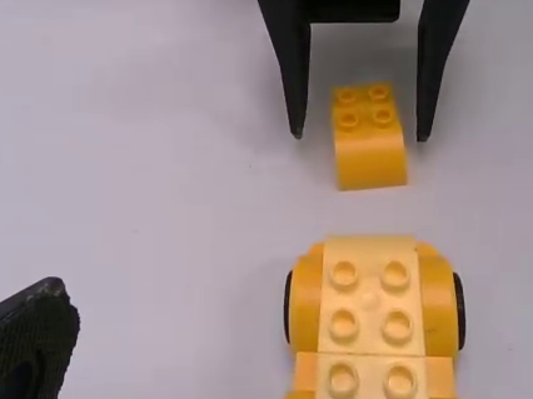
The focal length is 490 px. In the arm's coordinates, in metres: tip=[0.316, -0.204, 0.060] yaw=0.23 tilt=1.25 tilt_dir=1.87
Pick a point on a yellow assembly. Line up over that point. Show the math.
Yellow assembly: pixel (374, 309)
Going straight down, the gripper lands at: (344, 395)
Error right in the image ≈ 0.011 m
Error up in the image ≈ 0.024 m
Image right, in the arm's axes = (cos(yaw), sin(yaw)) = (cos(0.23), sin(0.23)) = (0.974, 0.228)
Image up, in the arm's axes = (-sin(yaw), cos(yaw)) = (-0.228, 0.974)
Move = error right · image right + error up · image up = 0.011 · (0.974, 0.228) + 0.024 · (-0.228, 0.974) = (0.005, 0.026) m
New position = tip + move = (0.316, -0.204) + (0.005, 0.026) = (0.321, -0.178) m
Length of the move = √(0.005² + 0.026²) = 0.026 m
Lined up before the move (within 0.02 m)? 0.026 ≥ 0.02, so no
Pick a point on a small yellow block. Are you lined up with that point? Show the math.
Small yellow block: pixel (365, 125)
Going straight down, the gripper lands at: (344, 395)
Error right in the image ≈ 0.015 m
Error up in the image ≈ 0.118 m
Image right, in the arm's axes = (cos(yaw), sin(yaw)) = (cos(0.23), sin(0.23)) = (0.974, 0.228)
Image up, in the arm's axes = (-sin(yaw), cos(yaw)) = (-0.228, 0.974)
Move = error right · image right + error up · image up = 0.015 · (0.974, 0.228) + 0.118 · (-0.228, 0.974) = (-0.012, 0.118) m
New position = tip + move = (0.316, -0.204) + (-0.012, 0.118) = (0.304, -0.086) m
Length of the move = √((-0.012)² + 0.118²) = 0.119 m
Lined up (within 0.02 m)? 0.119 ≥ 0.02, so no
